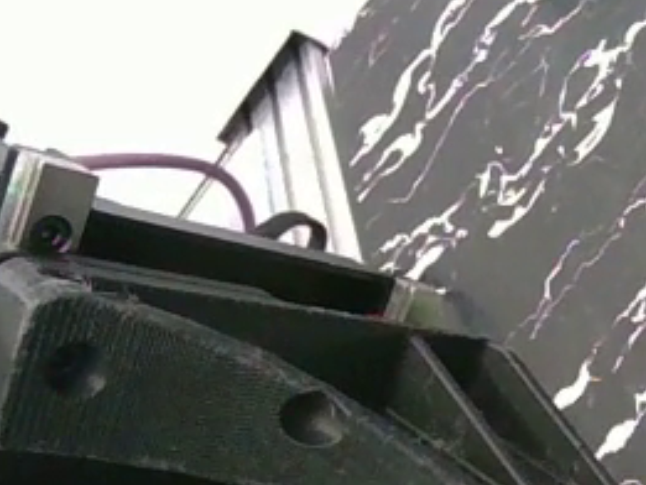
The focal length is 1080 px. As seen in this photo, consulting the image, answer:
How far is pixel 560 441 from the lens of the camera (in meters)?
0.198

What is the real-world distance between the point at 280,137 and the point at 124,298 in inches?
22.42

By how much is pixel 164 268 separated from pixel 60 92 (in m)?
0.585

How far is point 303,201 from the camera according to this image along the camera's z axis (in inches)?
25.61

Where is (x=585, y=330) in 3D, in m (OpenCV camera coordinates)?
(0.095, 0.031, 0.385)

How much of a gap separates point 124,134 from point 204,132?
0.163 feet

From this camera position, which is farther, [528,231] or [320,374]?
[528,231]

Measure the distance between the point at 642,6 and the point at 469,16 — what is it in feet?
0.471

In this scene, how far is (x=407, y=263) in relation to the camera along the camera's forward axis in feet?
1.704

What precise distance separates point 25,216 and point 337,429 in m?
0.051

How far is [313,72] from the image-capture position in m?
0.726

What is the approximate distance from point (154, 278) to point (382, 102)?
45.5cm

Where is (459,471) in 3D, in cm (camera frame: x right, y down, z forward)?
(2.1, 3.5, 16.6)

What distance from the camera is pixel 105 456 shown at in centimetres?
15.7

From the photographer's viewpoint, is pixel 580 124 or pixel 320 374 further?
pixel 580 124

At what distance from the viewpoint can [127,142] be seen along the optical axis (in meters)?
0.782

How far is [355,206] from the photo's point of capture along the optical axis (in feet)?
1.947

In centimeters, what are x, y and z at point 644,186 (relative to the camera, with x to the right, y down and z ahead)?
(11.8, -2.2, 39.1)

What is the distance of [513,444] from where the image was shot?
196 mm

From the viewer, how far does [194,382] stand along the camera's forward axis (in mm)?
158
